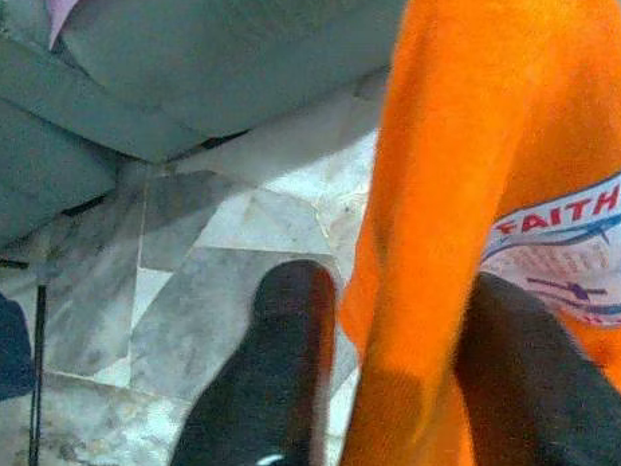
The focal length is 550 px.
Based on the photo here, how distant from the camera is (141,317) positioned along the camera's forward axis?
1.089 meters

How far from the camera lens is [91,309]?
3.815ft

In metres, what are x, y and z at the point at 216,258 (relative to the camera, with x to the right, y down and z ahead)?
(-0.175, 0.048, 1.045)

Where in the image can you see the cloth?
[513, 203]

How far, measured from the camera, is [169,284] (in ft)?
3.546

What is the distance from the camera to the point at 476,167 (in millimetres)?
73

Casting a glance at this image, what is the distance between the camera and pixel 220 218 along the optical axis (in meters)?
1.073

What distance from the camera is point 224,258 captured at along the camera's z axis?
1.036m

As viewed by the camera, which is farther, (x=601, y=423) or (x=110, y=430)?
(x=110, y=430)

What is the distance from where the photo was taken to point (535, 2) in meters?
0.072

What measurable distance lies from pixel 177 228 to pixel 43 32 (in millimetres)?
433

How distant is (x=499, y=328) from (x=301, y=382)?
29 mm

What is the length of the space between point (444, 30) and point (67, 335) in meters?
1.240

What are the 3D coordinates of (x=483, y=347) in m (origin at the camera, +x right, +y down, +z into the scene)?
(0.025, 0.016, 0.075)

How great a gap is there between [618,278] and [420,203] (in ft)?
0.267

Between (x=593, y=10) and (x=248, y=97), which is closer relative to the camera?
(x=593, y=10)

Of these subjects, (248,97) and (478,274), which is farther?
(248,97)

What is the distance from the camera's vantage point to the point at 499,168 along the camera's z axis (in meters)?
0.075
